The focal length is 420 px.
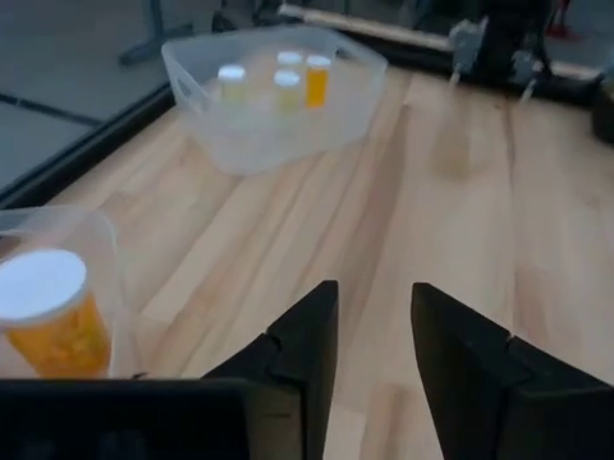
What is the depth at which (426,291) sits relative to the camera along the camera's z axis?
96 mm

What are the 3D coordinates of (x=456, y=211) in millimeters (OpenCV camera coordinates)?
(142, -18, 383)

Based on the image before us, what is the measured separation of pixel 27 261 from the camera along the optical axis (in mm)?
221

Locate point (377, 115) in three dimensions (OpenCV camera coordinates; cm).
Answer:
(9.0, -14.4, 51.4)

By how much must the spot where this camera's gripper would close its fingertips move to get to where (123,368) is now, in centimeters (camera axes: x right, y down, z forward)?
(-12.8, 6.2, 14.5)

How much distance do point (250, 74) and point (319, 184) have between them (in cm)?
15.5

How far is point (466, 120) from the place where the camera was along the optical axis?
0.521 m

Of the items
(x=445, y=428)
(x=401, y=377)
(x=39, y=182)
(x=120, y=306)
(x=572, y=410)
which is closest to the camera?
(x=572, y=410)

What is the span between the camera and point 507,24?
0.549 meters

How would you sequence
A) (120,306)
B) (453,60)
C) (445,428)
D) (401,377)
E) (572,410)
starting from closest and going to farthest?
(572,410), (445,428), (401,377), (120,306), (453,60)

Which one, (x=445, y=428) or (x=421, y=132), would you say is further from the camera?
(x=421, y=132)

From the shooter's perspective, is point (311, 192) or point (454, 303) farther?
point (311, 192)

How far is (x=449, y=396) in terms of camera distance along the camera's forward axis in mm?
77

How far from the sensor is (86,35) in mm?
3044

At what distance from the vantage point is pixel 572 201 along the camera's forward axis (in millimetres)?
408

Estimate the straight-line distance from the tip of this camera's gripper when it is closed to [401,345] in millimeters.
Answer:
181

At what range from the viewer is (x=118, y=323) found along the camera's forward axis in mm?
276

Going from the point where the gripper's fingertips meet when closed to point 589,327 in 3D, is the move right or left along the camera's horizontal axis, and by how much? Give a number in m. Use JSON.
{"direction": "right", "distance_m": 0.192}

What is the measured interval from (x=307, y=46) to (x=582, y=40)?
442.0cm

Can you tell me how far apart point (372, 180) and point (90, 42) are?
3217 mm

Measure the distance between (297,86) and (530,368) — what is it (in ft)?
1.307

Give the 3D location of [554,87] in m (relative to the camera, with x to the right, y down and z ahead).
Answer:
(0.363, -0.210, 0.574)

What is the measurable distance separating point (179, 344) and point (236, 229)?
0.110 metres

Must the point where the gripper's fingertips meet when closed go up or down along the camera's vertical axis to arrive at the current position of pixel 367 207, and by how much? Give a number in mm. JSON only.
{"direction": "up", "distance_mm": 41}

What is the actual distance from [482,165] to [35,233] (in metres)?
0.423

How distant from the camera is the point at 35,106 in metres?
2.289

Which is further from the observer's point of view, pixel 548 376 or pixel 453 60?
pixel 453 60
